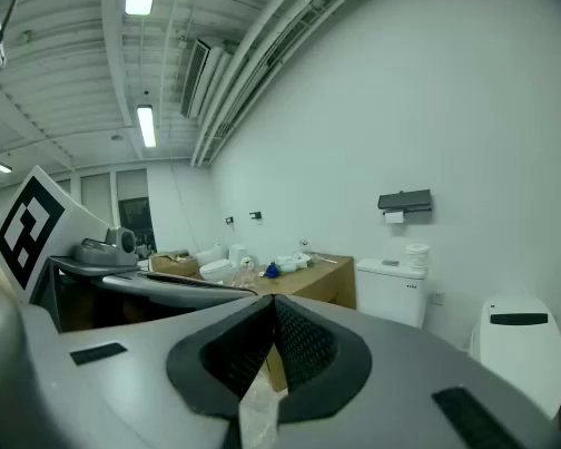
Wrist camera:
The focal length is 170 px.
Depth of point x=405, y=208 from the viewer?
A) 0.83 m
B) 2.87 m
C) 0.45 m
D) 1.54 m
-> A
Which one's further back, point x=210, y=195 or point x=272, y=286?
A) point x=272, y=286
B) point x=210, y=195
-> B
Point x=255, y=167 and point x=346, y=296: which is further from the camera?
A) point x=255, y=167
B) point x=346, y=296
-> A
